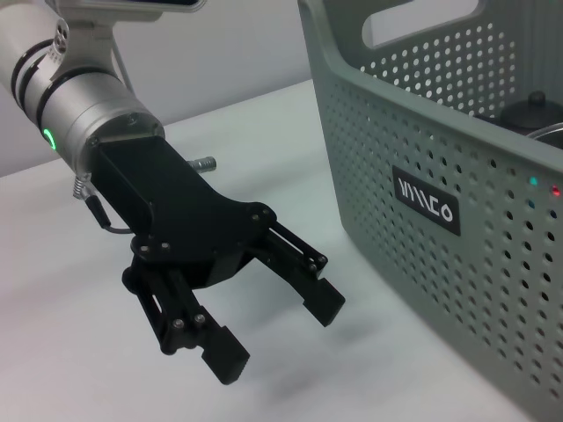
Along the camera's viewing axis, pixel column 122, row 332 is 40.2 centimeters out.
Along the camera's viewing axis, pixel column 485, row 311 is 27.1 centimeters out.
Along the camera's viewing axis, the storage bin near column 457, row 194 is 25.4 centimeters out.
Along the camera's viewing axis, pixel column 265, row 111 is 73.3 centimeters out.
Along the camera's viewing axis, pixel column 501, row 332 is 26.3 centimeters out.
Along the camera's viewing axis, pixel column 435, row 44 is 45.2 centimeters out.
